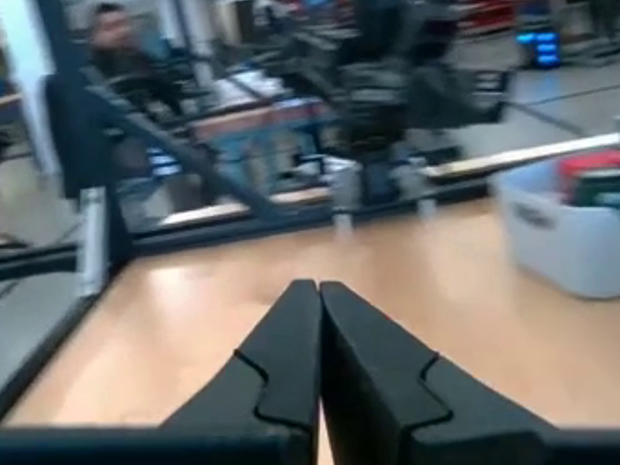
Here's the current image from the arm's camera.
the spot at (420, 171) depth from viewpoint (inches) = 32.0
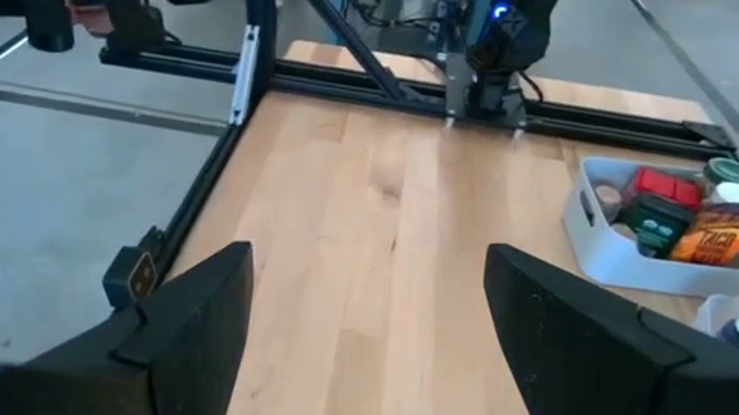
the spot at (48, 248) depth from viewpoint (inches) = 59.7
